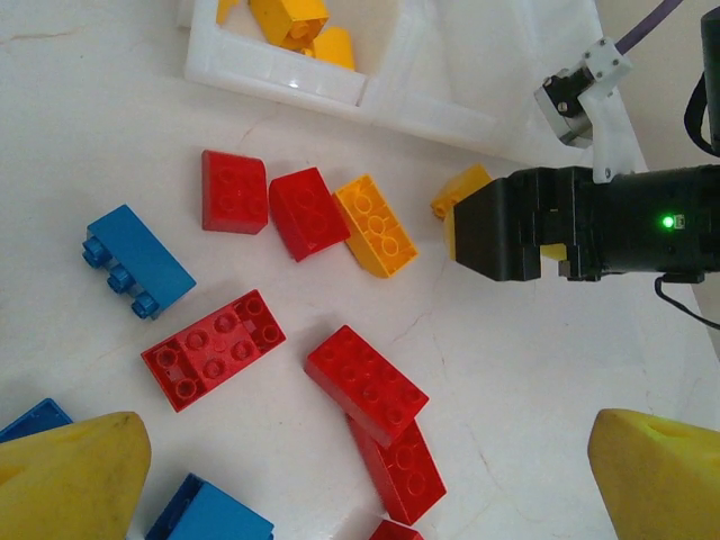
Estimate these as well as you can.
> Should the gripper head left in the camera's view if it wants to get sideways closer to the blue brick near [120, 246]?
(1) yes (2) no
(1) yes
> Would the blue brick near [120, 246] have to move leftward in the picture to reach its centre?
(1) yes (2) no
(2) no
> Plotting raw top-origin pixel (x, y) centers on a standard y-up chart, which point sits nearer the chart's top, the lego near [368, 388] or the blue brick near [120, 246]?
(1) the blue brick (2) the lego
(2) the lego
